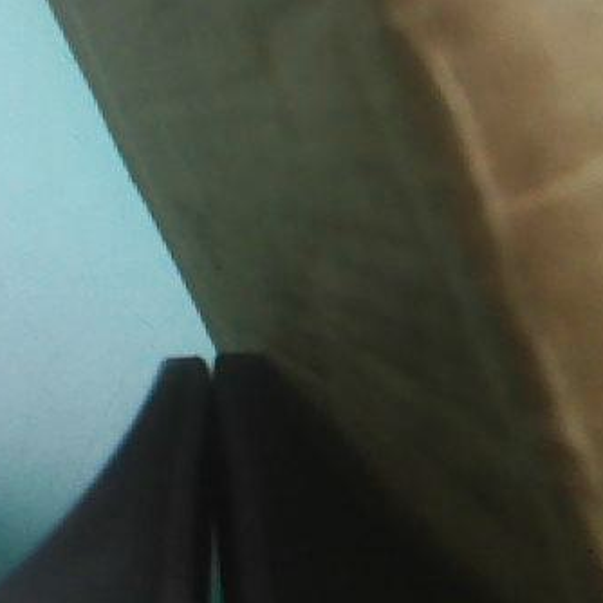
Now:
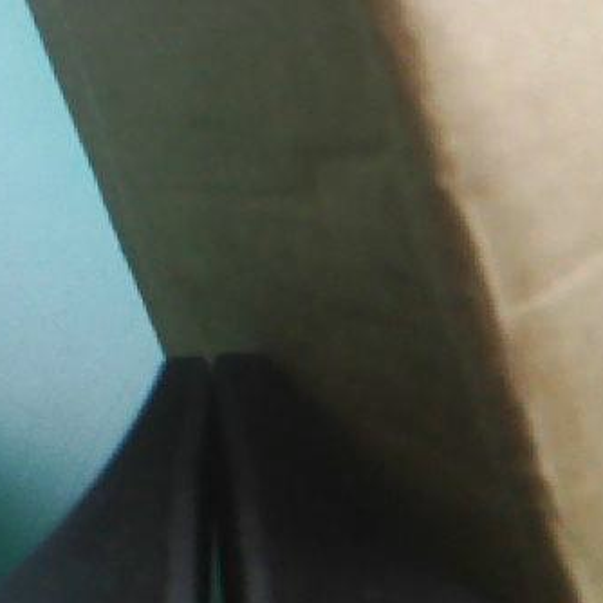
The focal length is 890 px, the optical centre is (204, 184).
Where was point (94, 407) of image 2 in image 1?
[88, 407]
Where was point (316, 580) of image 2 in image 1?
on the gripper
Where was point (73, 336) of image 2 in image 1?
[63, 342]
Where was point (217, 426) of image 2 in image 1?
on the gripper
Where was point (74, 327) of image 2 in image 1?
[64, 333]
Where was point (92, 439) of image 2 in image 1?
[88, 438]
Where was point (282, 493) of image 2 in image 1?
on the gripper
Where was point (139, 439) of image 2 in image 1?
on the gripper
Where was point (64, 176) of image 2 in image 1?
[45, 189]
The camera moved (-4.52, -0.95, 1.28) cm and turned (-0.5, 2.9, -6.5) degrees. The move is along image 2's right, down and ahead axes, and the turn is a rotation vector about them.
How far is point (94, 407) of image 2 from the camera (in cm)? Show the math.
Same point in image 1: (88, 407)
Lens distortion: small
With the camera's turn undone = (88, 407) rotated by (0.5, -2.9, 6.5) degrees = (18, 383)
Parallax in x = 18 - 94 = -76 px
Pixels from centre = 18 - 204 = -186 px
Depth = (focal length · move right - pixels from centre · move ahead) / parallax = (890 · (-4.52) - (-186) · 1.28) / (-76) = (-4022.8 - (-238.08)) / (-76) = -3784.72 / (-76) = 49.8 cm
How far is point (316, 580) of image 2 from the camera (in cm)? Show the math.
Same point in image 1: it moves with the camera, so can't triangulate
Depth by eye ≈ 6.8 cm
